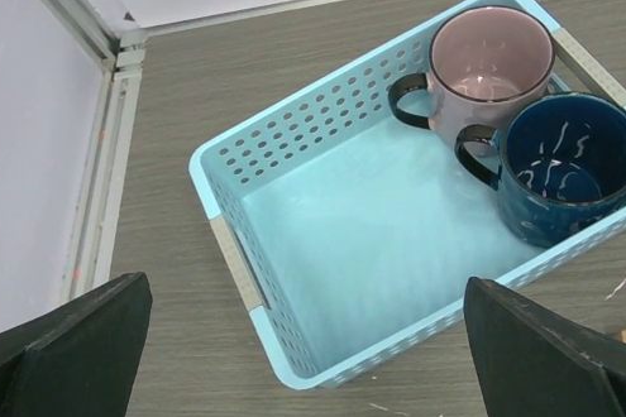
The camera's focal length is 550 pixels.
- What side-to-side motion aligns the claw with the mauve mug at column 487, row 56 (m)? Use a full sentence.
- The horizontal offset in the image from the tool tip to the mauve mug at column 487, row 56 is 0.14 m right.
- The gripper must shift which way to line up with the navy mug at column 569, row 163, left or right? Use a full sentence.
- To grasp the navy mug at column 569, row 163, the jaws have to slide right.
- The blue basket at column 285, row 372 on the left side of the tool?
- Yep
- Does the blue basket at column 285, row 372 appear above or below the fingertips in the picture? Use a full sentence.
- The blue basket at column 285, row 372 appears below the fingertips in the picture.
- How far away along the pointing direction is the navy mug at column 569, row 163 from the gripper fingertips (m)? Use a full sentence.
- For the fingertips to be even with the navy mug at column 569, row 163, the arm must advance 0.22 m.
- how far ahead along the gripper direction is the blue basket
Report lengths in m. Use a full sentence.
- Looking down the gripper's axis, the fingertips are behind the blue basket by 0.07 m.
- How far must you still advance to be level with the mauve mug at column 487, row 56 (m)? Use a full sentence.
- The approach-axis offset between the TCP and the mauve mug at column 487, row 56 is 0.30 m.
